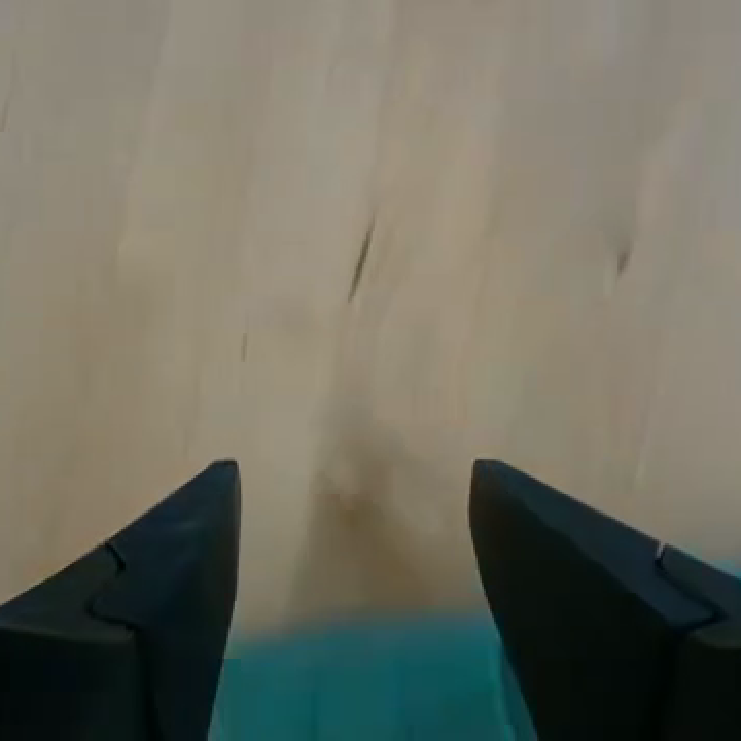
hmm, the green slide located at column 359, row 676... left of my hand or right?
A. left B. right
B.
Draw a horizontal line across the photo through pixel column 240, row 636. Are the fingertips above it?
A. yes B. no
A.
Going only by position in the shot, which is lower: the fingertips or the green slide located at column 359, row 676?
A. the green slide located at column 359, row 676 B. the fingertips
A.
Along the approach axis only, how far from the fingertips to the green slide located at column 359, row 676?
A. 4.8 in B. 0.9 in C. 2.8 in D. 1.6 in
C.
